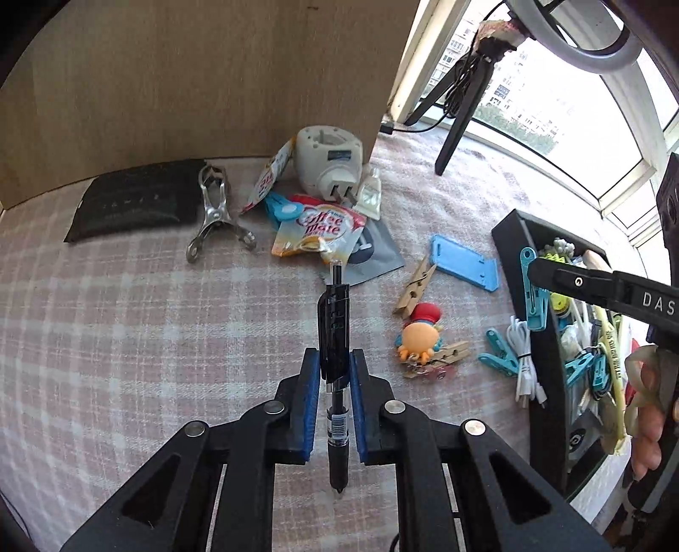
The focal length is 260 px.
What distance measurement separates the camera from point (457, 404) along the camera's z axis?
17.5cm

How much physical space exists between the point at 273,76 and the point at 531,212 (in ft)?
1.314

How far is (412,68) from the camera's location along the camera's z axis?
23.5 cm

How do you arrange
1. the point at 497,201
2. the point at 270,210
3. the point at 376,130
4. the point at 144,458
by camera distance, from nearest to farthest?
the point at 144,458 → the point at 270,210 → the point at 376,130 → the point at 497,201

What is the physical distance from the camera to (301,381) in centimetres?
9.2

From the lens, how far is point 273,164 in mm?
157

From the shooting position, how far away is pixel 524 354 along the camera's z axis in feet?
0.616

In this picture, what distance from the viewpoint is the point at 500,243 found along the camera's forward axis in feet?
0.812

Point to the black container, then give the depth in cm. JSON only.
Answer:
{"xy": [543, 357], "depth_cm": 18.0}

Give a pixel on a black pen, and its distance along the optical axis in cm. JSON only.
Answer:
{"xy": [334, 323], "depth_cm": 10.5}

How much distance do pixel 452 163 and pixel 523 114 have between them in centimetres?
27.5

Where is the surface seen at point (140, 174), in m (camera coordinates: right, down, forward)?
(-0.187, -0.108, 0.179)

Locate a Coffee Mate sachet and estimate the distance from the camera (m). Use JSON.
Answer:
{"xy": [316, 229], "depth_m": 0.183}

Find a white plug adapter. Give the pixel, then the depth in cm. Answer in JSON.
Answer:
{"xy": [329, 164], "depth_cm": 18.4}

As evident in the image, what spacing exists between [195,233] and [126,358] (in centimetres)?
10.9

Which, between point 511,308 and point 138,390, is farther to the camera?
point 511,308

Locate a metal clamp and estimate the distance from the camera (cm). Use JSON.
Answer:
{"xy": [214, 212], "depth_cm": 17.2}

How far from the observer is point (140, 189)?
17.4 centimetres

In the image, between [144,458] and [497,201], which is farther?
[497,201]

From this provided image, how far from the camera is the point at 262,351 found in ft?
0.527

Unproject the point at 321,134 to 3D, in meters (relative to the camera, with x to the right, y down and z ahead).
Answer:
(-0.012, -0.132, 0.199)

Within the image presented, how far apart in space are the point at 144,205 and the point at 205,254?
8.0 cm
